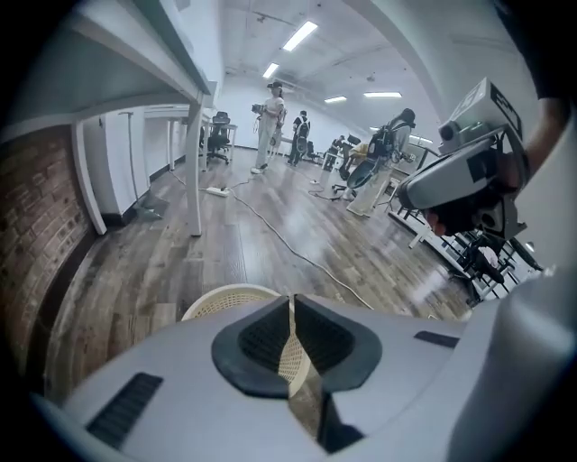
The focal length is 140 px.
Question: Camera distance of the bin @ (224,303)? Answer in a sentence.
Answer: The bin @ (224,303) lies at roughly 0.305 meters from the camera.

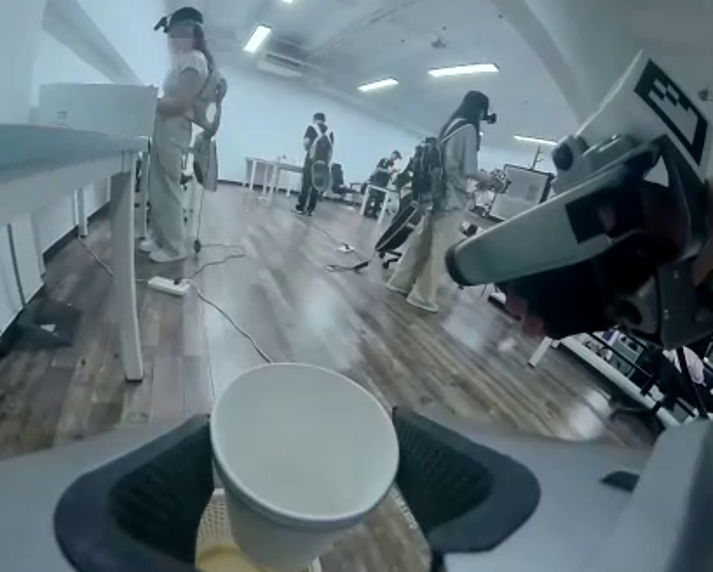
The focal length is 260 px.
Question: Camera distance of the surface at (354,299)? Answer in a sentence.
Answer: The surface at (354,299) lies at roughly 1.846 meters from the camera.

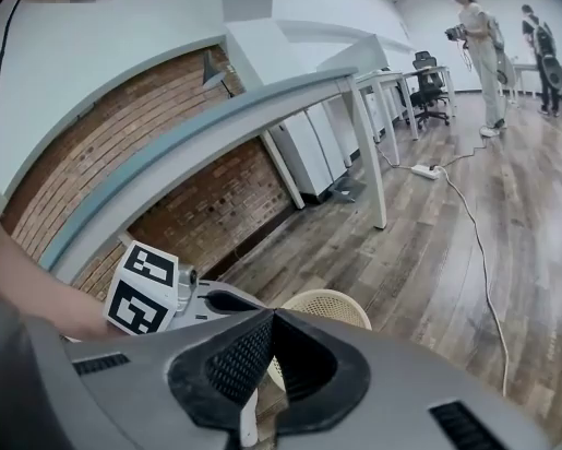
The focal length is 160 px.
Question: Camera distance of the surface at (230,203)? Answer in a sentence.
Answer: The surface at (230,203) lies at roughly 1.130 meters from the camera.

